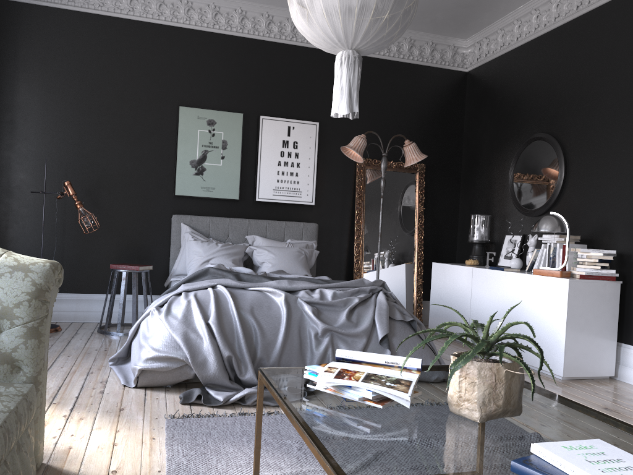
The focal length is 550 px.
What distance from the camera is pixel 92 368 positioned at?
4284 mm

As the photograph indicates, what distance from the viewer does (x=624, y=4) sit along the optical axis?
5.06m

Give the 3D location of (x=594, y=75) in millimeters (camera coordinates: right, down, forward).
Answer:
(2724, -1688, 5361)

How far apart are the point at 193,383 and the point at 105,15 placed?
4.54 meters

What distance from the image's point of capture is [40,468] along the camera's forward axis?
2509mm

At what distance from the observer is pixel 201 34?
259 inches

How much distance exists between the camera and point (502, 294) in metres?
5.54

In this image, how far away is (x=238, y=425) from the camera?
3.19 meters

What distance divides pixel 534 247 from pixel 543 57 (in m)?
2.18

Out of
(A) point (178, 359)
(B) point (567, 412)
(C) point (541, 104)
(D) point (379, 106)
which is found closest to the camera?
(B) point (567, 412)

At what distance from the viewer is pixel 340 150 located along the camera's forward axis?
7126 mm

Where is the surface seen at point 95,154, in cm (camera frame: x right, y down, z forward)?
(-254, -108, 629)

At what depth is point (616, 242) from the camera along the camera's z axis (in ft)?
16.5

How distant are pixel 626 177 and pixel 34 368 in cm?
491

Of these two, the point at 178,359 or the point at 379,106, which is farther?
the point at 379,106

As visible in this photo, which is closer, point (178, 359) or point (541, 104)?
point (178, 359)

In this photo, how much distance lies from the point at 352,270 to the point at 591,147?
10.4 ft

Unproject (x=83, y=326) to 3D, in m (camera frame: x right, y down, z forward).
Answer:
(-2.58, 0.86, 6.06)

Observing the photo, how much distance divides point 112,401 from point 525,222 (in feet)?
15.7

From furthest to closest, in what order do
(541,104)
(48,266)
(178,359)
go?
(541,104), (178,359), (48,266)

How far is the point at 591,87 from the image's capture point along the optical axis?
5.39 metres

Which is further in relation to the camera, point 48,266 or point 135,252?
point 135,252

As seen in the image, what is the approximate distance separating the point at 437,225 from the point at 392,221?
2.36 feet
